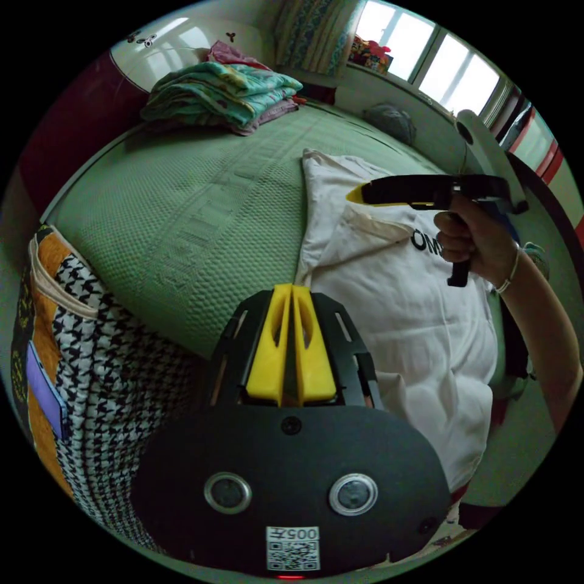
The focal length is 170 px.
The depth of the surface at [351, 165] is 28.2 cm.
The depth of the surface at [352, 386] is 6.4 cm.
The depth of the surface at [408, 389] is 17.6 cm.
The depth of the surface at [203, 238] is 17.2 cm.
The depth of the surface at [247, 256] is 18.1 cm.
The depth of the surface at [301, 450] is 4.0 cm.
